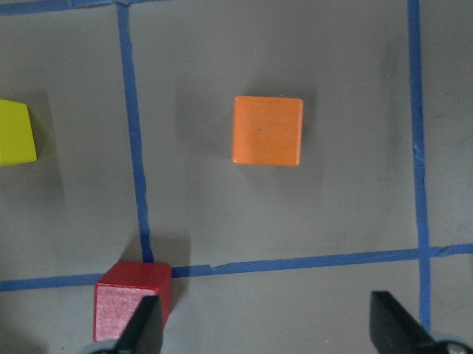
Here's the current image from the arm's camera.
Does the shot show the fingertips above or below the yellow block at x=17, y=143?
below
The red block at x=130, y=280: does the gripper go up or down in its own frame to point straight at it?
down
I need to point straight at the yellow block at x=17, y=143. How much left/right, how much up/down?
left by 0.19 m, up by 0.07 m
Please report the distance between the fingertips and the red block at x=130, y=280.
about 0.14 m
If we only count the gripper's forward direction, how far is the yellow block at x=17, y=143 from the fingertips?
about 0.11 m
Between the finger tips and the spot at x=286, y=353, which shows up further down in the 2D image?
the spot at x=286, y=353
